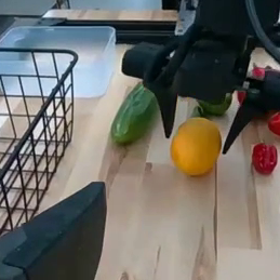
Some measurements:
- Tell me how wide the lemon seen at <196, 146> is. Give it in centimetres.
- 5.8 centimetres
